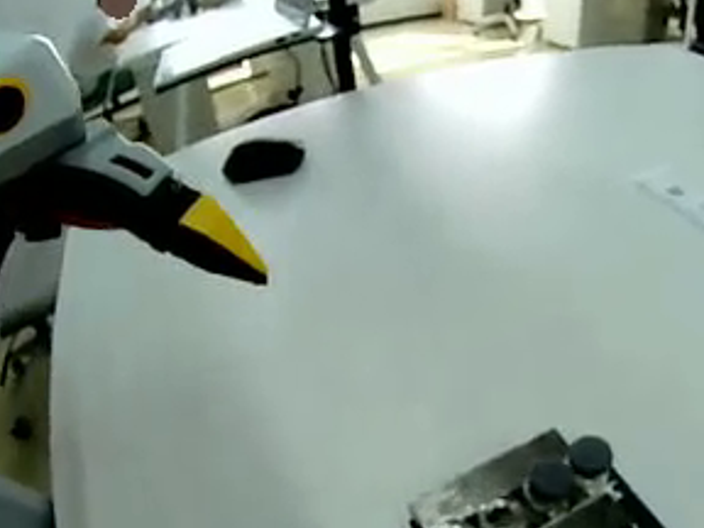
Distance from camera to point (111, 480): does it exceed 10 centimeters? Reply YES or NO.
YES
How do point (627, 35) and point (702, 145) compare, which is closer to the camera?
point (702, 145)
Say the depth of point (431, 147). Answer in cm.
57.8
Say the depth of point (86, 502). Answer in cm.
28.4
How far is point (438, 6) from where the picture was taken? Answer in cm.
454.5
depth of point (546, 3)
Answer in cm.
364.4
